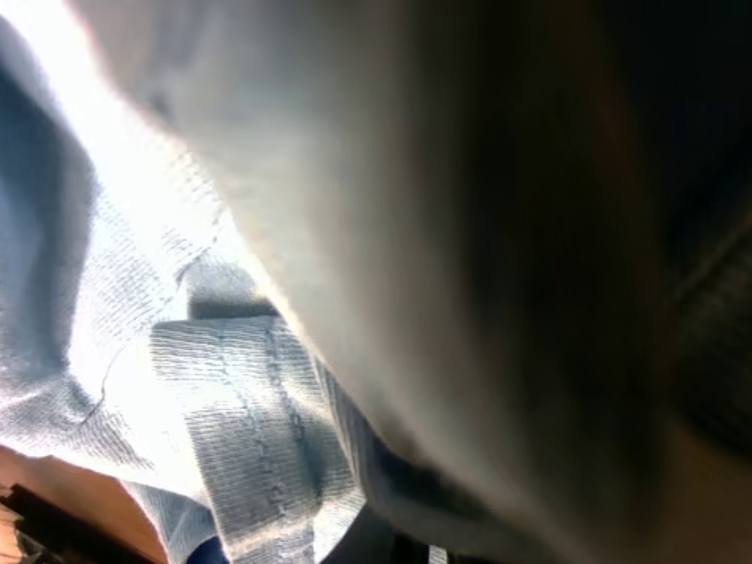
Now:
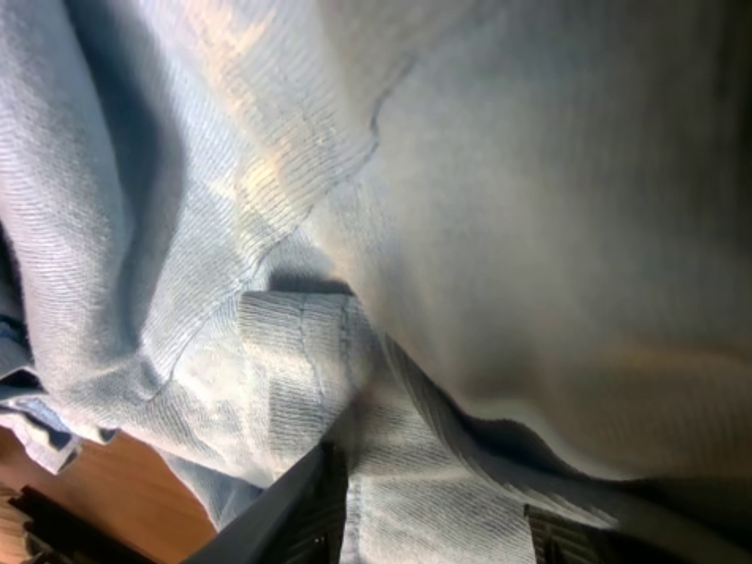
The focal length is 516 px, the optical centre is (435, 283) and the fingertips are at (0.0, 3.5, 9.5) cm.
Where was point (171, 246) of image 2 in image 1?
[84, 258]
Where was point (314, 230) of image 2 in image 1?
[231, 247]
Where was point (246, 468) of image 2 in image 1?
[192, 488]
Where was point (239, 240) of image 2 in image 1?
[156, 252]
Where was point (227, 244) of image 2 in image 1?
[144, 257]
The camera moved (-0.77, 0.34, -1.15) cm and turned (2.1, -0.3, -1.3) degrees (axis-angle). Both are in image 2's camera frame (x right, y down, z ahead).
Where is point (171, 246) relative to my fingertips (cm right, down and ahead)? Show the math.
Same point in image 1: (84, 258)
Lens distortion: small
Corrected for the turn = (84, 258) rotated by (-2.1, 0.3, 1.3) degrees = (89, 269)
Parallax in x = 89 - 171 = -82 px
Pixels from centre = 89 - 435 = -346 px
Depth = (focal length * move right - pixels from centre * move ahead) / parallax = (516 * (-0.77) - (-346) * (-1.15)) / (-82) = (-397.32 - 397.9) / (-82) = -795.22 / (-82) = 9.7 cm
Right of the camera = (x - centre x) * depth / focal length = (171 - 435) * 9.7 / 516 = -5.0 cm
Down from the camera = (y - centre y) * depth / focal length = (246 - 283) * 9.7 / 516 = -0.7 cm
Offset = (right, down, depth) - fingertips = (-5.0, -0.7, 9.7) - (0.0, 3.5, 9.5) = (-5.0, -4.2, 0.2) cm
Is that point where the fingertips would close? no
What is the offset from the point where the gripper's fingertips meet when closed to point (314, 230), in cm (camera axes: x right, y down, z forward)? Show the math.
Same point in image 1: (231, 247)
Lens distortion: small
Corrected for the turn = (231, 247) rotated by (-2.1, 0.3, 1.3) degrees = (235, 261)
Parallax in x = 235 - 314 = -79 px
Pixels from centre = 235 - 435 = -200 px
Depth = (focal length * move right - pixels from centre * move ahead) / parallax = (516 * (-0.77) - (-200) * (-1.15)) / (-79) = (-397.32 - 230) / (-79) = -627.32 / (-79) = 7.9 cm
Right of the camera = (x - centre x) * depth / focal length = (314 - 435) * 7.9 / 516 = -1.9 cm
Down from the camera = (y - centre y) * depth / focal length = (230 - 283) * 7.9 / 516 = -0.8 cm
Offset = (right, down, depth) - fingertips = (-1.9, -0.8, 7.9) - (0.0, 3.5, 9.5) = (-1.9, -4.3, -1.6) cm
Is that point where the fingertips would close? no
